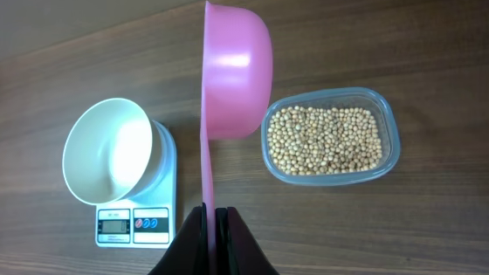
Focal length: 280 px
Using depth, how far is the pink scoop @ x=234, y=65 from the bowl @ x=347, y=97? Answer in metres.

0.311 m

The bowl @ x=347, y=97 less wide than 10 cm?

no

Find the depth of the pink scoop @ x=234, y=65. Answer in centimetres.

10.4 cm

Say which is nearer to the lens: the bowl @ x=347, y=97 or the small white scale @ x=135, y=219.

the bowl

